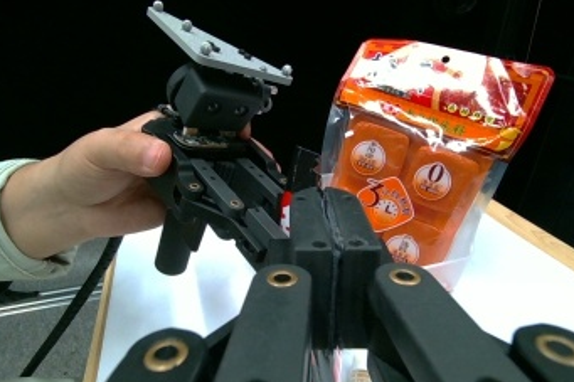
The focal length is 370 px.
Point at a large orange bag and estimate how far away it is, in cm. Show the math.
Position in the image: (413, 148)
Opposite edges: (335, 96), (491, 175)
Size in the image = sqrt((491 - 335)^2 + (175 - 96)^2) = 175 px
Actual size: about 17.4 cm
Depth = focal length * actual size / size in the image = 370 * 17.4 / 175 = 36.8 cm
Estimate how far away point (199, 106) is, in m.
0.214
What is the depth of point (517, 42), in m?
1.260
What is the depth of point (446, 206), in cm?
36.2
